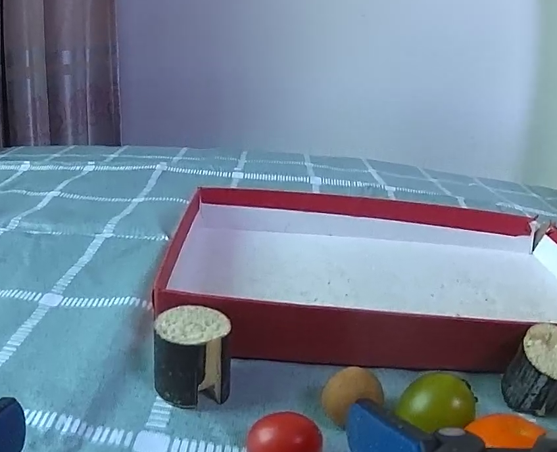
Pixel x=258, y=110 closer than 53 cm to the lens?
no

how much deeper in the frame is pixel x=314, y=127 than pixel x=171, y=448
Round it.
Close to 108 cm.

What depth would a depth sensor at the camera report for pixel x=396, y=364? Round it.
24 cm, roughly.

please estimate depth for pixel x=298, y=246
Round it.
About 38 cm from the camera.

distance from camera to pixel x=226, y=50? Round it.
It's 125 cm away.

